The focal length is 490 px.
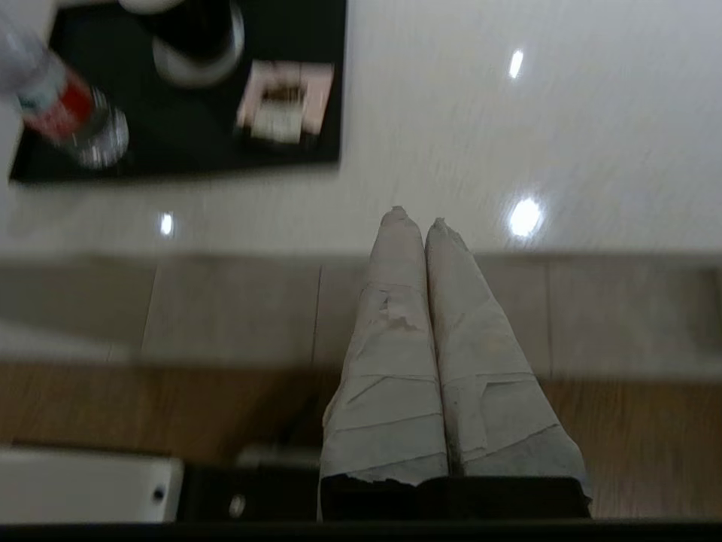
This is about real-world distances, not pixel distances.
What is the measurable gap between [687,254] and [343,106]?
33.8 cm

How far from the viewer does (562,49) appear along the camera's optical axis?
1.493 feet

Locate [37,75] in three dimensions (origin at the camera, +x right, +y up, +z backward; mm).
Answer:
(-264, 160, -405)

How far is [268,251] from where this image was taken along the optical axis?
0.454 m

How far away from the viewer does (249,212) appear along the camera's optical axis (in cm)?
47.0

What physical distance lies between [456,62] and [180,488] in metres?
0.457

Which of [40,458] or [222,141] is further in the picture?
[222,141]

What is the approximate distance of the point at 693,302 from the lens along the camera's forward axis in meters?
1.081

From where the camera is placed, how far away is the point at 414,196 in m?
0.441

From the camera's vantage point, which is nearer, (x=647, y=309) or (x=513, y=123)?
(x=513, y=123)

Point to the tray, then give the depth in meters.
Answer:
(145, 162), 0.504 meters

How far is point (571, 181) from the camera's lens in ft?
1.361

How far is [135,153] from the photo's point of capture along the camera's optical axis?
0.511 meters

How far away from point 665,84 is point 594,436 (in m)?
0.920

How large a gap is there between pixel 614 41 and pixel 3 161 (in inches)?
25.52

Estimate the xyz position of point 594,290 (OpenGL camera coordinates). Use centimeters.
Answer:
(55.9, -4.5, -113.4)

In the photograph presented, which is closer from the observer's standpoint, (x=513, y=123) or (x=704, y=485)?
(x=513, y=123)

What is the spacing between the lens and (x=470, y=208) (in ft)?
1.397
